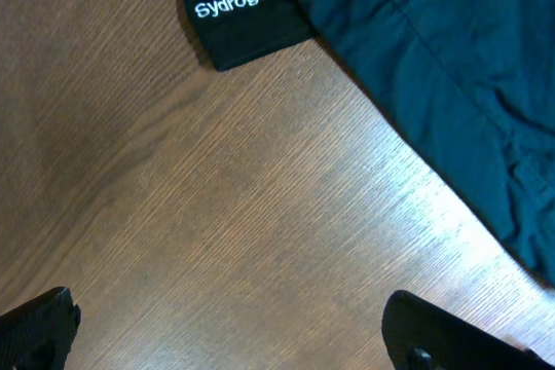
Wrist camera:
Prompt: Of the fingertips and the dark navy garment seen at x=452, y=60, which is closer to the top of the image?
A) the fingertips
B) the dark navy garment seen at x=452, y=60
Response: B

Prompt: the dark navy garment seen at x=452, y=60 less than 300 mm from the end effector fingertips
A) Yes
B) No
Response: A

